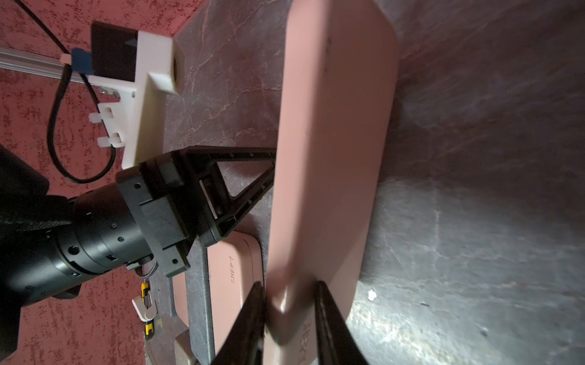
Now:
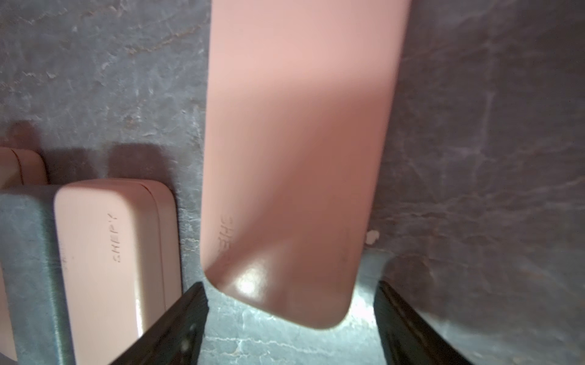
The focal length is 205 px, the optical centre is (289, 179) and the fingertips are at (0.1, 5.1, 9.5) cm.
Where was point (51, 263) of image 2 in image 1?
[205, 276]
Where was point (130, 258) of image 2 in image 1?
[238, 282]
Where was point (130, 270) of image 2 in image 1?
[238, 289]
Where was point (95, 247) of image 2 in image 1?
[223, 272]
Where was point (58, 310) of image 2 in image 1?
[207, 302]
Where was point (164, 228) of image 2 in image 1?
[254, 266]
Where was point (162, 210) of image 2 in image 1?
[254, 255]
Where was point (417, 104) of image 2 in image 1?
[391, 212]
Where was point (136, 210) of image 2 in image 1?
[241, 256]
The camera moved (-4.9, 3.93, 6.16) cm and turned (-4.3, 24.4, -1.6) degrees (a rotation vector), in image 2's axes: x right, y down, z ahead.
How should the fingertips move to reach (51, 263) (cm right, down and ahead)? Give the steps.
Same point in image 1: (205, 276)
Lens distortion: small
With the camera's turn undone = (205, 276) rotated by (4.3, -24.4, 1.6) degrees = (75, 282)
Disparity in x = 75 - 51 = 24 px
Pixels from centre = 75 - 289 = -214 px
Depth = (focal length × move right - pixels from centre × move ahead) / disparity = (205 × (-4.9) - (-214) × 6.16) / 24 = (-1004.5 - (-1318.24)) / 24 = 313.74 / 24 = 13.1 cm
Right of the camera ≈ -15.2 cm
Down from the camera ≈ 5.1 cm
Offset = (right, down, depth) - fingertips = (-15.2, 5.1, 13.1) - (0.1, 5.1, 9.5) = (-15.3, 0.0, 3.6) cm
Is that point where the fingertips would close? no
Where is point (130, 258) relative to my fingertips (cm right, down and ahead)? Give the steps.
Same point in image 1: (238, 282)
Lens distortion: small, but non-square pixels can throw off triangulation
Depth by eye ≈ 11.1 cm
Right of the camera ≈ -8.6 cm
Down from the camera ≈ 4.0 cm
Offset = (right, down, depth) - fingertips = (-8.6, 4.0, 11.1) - (0.1, 5.1, 9.5) = (-8.7, -1.1, 1.6) cm
Is that point where the fingertips would close? no
